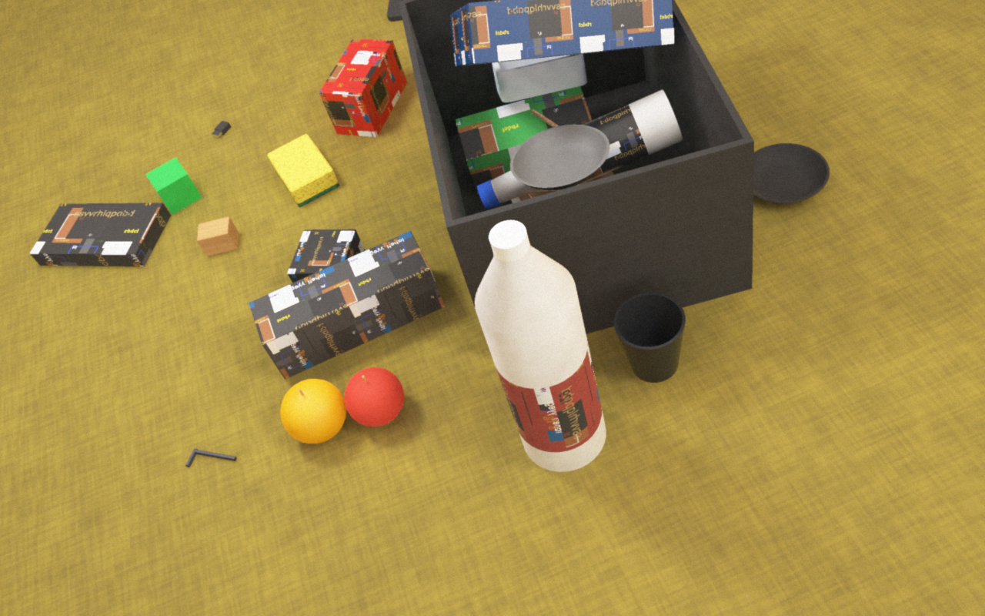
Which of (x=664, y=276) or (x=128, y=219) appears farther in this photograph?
(x=128, y=219)

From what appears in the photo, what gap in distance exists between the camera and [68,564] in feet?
3.319

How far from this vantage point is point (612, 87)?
1302 millimetres

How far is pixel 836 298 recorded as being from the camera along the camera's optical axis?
3.352 feet

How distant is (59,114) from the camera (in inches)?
61.27

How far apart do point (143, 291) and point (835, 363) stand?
0.866 m

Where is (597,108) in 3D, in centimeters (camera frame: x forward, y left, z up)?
(128.8, -14.3, 27.3)

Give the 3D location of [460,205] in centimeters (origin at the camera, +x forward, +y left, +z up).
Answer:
(113.8, 3.9, 12.3)

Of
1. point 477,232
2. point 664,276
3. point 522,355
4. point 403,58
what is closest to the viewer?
point 522,355

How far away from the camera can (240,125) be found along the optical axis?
1.435 metres

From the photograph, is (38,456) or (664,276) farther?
(38,456)

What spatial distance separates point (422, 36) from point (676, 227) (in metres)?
0.444

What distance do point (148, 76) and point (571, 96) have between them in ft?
2.600

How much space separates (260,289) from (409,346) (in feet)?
0.781

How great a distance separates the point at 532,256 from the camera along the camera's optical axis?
76.4 cm

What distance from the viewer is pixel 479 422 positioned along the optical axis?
101.7 centimetres

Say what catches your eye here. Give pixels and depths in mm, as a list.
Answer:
- hex key (208, 454): 1058 mm
- bowl (560, 157): 1028 mm

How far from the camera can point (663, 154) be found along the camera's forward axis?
3.961 ft
